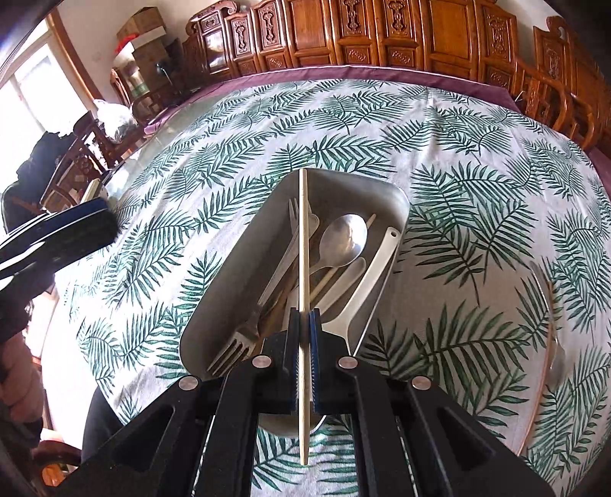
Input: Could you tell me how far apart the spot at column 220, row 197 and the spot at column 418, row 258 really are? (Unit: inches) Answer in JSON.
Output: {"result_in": 10.5}
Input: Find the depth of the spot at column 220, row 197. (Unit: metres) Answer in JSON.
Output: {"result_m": 0.315}
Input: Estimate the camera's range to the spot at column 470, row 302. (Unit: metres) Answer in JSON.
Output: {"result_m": 0.170}
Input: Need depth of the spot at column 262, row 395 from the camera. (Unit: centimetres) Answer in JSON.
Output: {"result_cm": 6.8}
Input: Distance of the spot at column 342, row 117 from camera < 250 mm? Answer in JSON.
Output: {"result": false}
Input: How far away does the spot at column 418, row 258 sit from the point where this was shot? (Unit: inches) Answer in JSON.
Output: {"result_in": 8.0}
